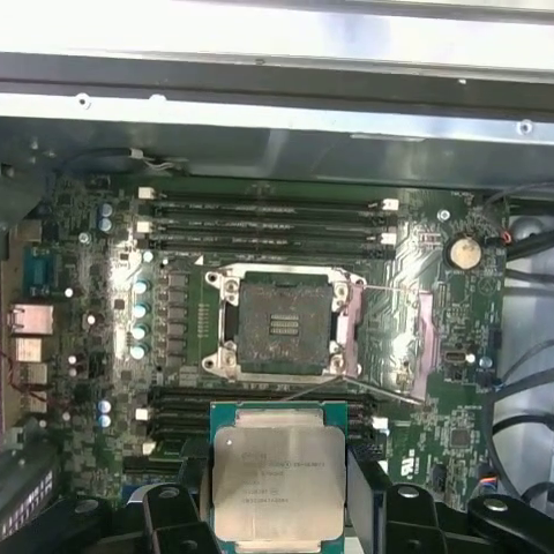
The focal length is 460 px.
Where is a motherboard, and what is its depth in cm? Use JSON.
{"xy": [426, 421], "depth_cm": 30.4}
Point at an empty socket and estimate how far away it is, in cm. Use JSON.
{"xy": [284, 324], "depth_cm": 29.5}
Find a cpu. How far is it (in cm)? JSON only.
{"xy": [276, 478], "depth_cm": 14.4}
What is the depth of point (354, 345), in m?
0.29
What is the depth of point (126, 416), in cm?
29.9
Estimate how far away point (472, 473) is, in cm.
30.6
